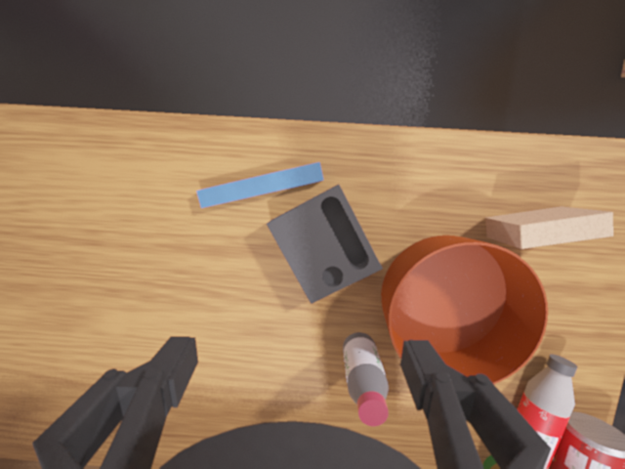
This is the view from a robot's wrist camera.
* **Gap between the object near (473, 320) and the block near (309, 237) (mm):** 14
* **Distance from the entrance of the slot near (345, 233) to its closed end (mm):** 25
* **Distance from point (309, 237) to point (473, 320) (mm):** 250
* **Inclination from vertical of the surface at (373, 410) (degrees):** 90
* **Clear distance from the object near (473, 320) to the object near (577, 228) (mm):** 8
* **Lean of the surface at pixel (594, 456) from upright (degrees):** 49
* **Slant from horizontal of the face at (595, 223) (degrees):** 0
